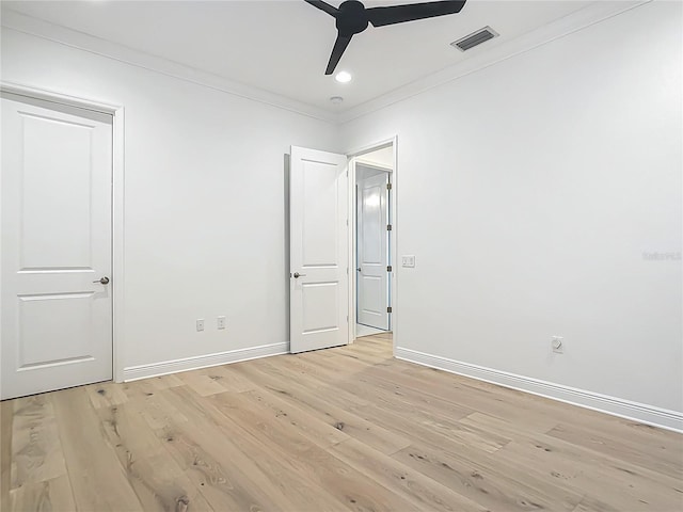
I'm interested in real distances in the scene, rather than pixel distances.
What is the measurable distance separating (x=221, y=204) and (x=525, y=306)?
292 centimetres

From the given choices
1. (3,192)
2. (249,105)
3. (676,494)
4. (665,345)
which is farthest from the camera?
(249,105)

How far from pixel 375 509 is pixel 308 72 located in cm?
354

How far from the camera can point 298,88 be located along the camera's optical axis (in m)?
4.04

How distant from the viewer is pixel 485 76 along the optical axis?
3.33 metres

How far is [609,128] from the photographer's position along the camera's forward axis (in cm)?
262

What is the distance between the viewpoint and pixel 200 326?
367 cm

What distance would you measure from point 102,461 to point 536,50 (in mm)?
3963

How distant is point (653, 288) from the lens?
7.95 ft

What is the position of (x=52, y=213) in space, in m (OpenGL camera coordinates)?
(-2.27, 0.33, -3.01)

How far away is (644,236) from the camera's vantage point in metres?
2.46

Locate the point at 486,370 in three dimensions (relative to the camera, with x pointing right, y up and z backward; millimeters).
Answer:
(1239, -983, -3281)

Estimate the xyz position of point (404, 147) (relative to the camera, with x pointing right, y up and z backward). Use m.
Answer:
(0.67, 1.14, -4.02)

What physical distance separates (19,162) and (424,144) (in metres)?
3.41

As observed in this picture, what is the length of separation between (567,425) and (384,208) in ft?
12.7

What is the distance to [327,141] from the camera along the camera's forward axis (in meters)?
4.76

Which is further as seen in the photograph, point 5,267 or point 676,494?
point 5,267

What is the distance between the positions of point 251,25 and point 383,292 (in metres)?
3.92

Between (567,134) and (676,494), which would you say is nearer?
(676,494)

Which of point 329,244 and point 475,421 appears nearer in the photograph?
point 475,421

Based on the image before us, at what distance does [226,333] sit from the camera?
152 inches

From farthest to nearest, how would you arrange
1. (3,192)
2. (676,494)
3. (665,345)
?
(3,192), (665,345), (676,494)

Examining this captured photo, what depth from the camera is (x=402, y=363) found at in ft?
12.8
